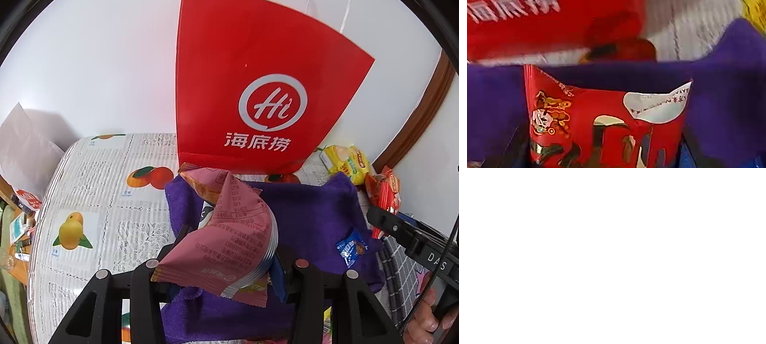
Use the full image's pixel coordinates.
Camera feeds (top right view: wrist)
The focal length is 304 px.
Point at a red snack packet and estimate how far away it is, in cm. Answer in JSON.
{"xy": [606, 143], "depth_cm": 9.3}
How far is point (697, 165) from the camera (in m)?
0.088
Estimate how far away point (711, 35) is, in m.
0.308
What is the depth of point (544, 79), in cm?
10.2
